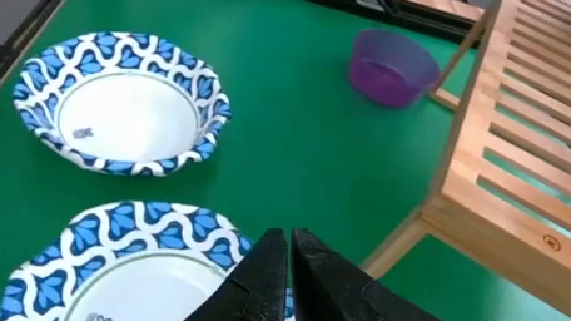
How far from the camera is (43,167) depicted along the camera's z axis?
0.334 m

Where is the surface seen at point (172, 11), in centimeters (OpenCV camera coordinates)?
(-15.3, -19.9, 55.0)

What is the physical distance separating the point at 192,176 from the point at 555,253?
0.280 meters

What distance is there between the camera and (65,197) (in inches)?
12.65

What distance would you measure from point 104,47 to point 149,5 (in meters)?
0.172

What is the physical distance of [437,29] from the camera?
28.35 inches

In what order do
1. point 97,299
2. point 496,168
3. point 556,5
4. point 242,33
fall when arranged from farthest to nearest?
1. point 242,33
2. point 556,5
3. point 97,299
4. point 496,168

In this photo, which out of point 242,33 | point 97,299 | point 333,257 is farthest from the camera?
point 242,33

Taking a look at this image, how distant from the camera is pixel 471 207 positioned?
0.196 m

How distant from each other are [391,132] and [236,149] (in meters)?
0.202

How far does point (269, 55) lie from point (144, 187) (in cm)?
26.9

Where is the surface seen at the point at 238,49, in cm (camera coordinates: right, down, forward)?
(-6.2, -14.2, 53.4)

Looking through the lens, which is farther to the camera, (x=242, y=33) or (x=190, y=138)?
(x=242, y=33)

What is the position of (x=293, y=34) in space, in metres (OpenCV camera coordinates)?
(0.010, -0.178, 0.595)

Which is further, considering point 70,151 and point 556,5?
point 556,5

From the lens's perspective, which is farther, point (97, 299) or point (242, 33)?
point (242, 33)

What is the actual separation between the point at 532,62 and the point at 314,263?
326 millimetres

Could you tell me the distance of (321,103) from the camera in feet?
1.655

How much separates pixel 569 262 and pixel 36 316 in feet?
0.933

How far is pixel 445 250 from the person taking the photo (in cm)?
39.9

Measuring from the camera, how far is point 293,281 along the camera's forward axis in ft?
0.306

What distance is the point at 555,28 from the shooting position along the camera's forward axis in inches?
15.70

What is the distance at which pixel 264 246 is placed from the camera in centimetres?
9.2
